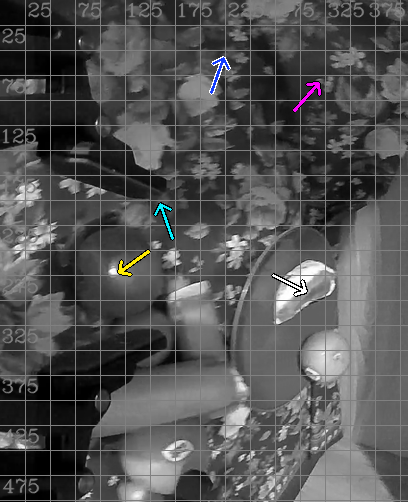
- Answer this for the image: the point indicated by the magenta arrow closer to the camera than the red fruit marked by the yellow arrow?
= no
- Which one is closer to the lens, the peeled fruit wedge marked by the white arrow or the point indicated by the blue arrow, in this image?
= point indicated by the blue arrow
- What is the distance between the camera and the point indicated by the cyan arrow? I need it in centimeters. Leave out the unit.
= 19.2
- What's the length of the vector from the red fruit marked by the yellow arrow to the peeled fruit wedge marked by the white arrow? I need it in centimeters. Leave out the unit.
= 19.7
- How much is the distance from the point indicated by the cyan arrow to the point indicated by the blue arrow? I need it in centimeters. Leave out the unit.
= 14.1
